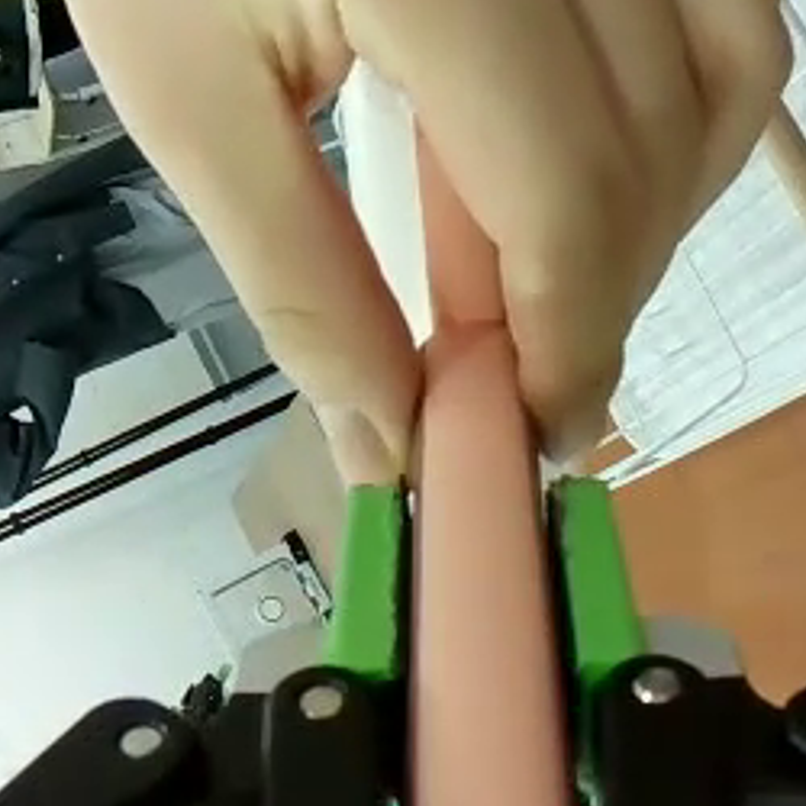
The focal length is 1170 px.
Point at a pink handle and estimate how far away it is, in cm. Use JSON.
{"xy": [478, 694], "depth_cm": 11.4}
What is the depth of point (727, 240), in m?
0.651
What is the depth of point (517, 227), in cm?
17.0
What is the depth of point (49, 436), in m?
2.270
